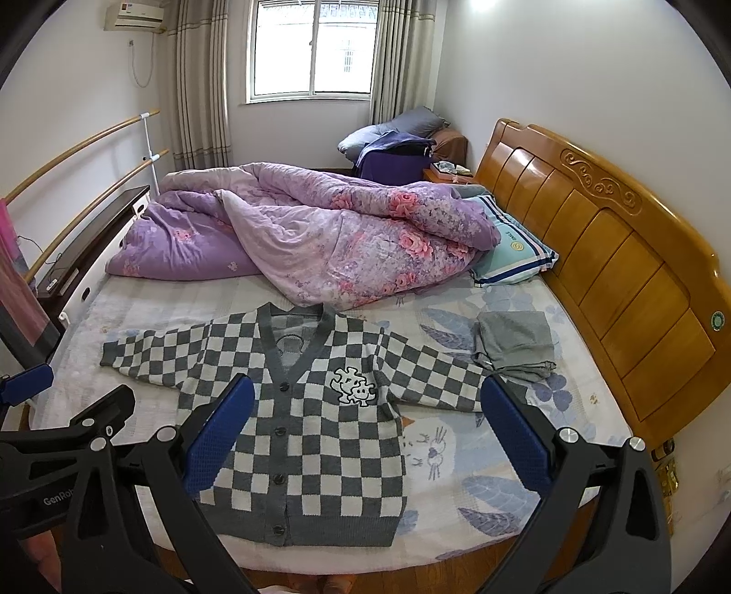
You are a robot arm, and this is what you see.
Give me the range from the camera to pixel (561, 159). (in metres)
approximately 0.921 metres

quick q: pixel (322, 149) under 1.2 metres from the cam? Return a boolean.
false

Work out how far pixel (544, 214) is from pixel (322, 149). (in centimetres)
approximately 252.6 centimetres

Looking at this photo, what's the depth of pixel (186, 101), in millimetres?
approximately 1991 millimetres

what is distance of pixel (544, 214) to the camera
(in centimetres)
approximately 105.1 centimetres

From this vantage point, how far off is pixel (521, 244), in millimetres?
approximately 1069 millimetres

